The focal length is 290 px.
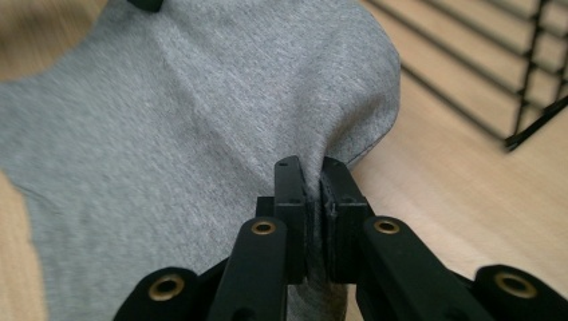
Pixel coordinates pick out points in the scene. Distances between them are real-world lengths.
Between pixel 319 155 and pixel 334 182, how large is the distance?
14mm

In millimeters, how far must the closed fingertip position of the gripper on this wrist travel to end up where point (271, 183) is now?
18

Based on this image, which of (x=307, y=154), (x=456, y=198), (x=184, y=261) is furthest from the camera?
(x=456, y=198)

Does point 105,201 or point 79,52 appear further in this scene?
point 79,52

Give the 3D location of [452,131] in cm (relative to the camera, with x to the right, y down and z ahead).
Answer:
(9.6, -1.6, 16.4)

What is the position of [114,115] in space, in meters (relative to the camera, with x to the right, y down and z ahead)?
(-0.108, -0.029, 0.185)

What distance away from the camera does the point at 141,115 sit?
0.595 ft

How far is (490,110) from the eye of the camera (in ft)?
0.55

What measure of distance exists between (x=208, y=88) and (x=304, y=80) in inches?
2.42

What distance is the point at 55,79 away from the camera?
0.688 ft

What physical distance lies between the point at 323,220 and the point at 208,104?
4.32 inches

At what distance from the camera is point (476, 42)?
0.20 metres

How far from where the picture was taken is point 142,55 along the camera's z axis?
196 millimetres

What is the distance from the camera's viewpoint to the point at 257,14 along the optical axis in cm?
17.8

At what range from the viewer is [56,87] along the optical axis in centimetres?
20.6

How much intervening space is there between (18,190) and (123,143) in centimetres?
6.8

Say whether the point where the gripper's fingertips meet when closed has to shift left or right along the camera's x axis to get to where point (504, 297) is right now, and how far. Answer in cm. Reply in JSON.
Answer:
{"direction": "right", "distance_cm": 3.0}

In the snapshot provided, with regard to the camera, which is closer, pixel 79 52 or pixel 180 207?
pixel 180 207

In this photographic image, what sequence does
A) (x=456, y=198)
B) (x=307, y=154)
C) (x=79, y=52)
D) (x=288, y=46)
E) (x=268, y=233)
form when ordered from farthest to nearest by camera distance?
1. (x=79, y=52)
2. (x=288, y=46)
3. (x=456, y=198)
4. (x=307, y=154)
5. (x=268, y=233)

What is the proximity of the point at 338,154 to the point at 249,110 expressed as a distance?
0.06 metres

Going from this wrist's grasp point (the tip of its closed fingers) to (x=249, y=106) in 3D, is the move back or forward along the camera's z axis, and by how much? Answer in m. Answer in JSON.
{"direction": "forward", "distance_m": 0.045}

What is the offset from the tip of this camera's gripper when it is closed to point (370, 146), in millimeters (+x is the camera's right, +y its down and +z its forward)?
(28, -12, 11)

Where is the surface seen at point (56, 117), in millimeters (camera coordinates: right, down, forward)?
(-151, -29, 192)

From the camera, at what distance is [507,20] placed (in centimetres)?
20.2

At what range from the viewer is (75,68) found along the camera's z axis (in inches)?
8.31

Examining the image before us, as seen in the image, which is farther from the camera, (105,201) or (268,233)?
(105,201)

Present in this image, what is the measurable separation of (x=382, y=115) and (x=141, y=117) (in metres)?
0.14
